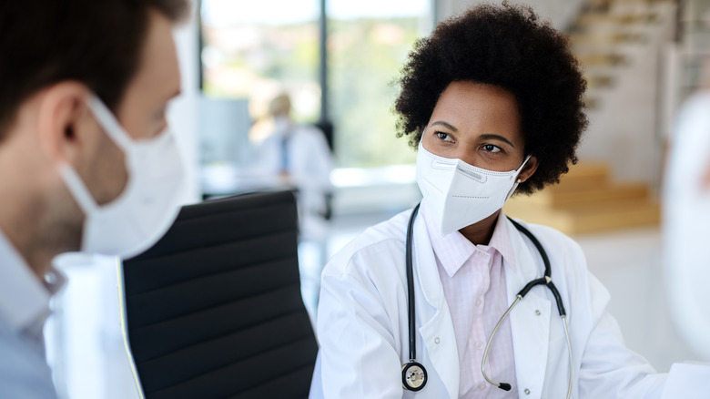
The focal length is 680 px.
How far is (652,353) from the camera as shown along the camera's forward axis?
2.89 metres

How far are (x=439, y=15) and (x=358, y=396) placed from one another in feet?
3.30

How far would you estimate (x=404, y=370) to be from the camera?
1.15m

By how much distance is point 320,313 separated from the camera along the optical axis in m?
1.20

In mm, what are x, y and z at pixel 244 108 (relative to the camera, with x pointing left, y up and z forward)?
(668, 547, 4129)

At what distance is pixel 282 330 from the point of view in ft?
4.99

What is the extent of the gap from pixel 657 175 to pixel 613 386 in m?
6.35

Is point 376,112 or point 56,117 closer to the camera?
point 56,117

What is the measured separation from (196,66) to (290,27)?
328cm

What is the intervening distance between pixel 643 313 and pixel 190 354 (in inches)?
117

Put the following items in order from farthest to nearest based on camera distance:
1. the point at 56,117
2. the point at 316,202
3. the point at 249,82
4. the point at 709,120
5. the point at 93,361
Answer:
the point at 249,82 > the point at 316,202 > the point at 93,361 > the point at 56,117 > the point at 709,120

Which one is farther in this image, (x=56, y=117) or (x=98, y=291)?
(x=98, y=291)

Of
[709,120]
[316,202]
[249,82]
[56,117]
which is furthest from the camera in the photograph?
[249,82]

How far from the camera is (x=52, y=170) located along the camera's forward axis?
72 centimetres

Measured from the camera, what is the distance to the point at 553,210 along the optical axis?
19.5 ft

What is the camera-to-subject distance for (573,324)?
1317mm

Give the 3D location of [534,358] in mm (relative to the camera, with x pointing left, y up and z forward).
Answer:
(-323, -285, 1226)

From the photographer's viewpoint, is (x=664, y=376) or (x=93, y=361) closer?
(x=664, y=376)

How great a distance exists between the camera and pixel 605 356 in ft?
4.20

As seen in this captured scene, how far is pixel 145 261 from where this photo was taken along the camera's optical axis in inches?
50.8

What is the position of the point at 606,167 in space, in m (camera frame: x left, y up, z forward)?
(-2.47, 0.32, 6.70)

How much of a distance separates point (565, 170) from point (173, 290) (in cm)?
85

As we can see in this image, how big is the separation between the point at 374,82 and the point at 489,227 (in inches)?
225
